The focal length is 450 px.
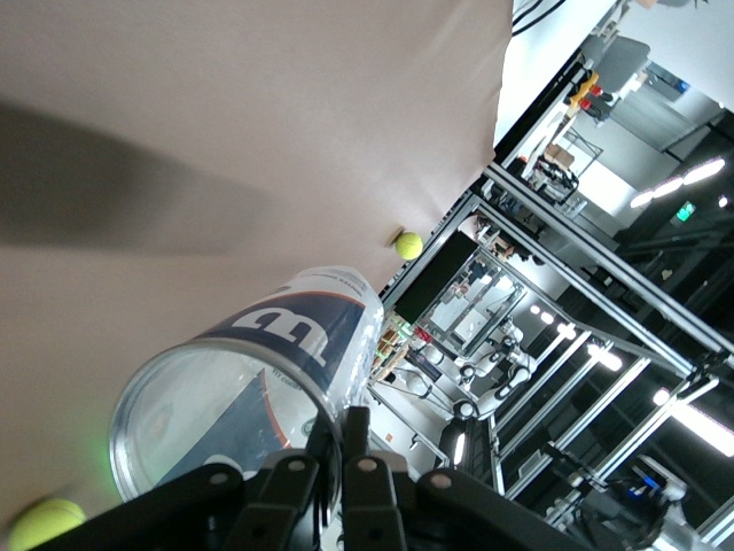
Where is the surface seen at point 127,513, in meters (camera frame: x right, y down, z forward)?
(-0.053, 0.051, 0.096)

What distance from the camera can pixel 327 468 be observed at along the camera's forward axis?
0.427 ft

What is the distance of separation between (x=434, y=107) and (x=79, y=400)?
55.9cm

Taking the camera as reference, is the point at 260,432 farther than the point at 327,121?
No

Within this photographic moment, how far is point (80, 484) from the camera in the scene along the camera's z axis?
0.544m

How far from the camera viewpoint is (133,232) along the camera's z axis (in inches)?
12.43

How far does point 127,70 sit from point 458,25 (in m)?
0.405

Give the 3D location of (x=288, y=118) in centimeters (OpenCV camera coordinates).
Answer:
(-6.9, -13.6, 37.2)

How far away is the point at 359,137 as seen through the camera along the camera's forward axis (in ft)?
1.671

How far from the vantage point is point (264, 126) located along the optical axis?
0.354 meters

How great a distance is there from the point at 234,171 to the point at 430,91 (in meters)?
0.334

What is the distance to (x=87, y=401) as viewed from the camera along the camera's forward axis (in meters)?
0.425

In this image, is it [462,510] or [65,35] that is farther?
[65,35]

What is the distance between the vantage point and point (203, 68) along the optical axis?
264 millimetres

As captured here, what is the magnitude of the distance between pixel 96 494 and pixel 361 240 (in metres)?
0.566

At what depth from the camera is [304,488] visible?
4.22 inches

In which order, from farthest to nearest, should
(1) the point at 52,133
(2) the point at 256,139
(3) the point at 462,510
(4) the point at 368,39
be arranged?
(4) the point at 368,39 → (2) the point at 256,139 → (1) the point at 52,133 → (3) the point at 462,510
